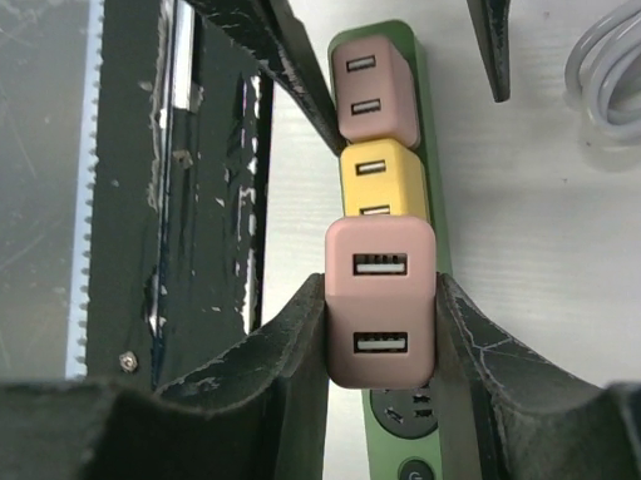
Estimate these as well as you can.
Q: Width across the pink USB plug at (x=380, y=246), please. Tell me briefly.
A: That'd be about 1.0 inches.
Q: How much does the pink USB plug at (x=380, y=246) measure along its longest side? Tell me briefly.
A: 1.5 inches end to end.
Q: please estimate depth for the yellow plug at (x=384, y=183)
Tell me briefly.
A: 8.3 inches or so.
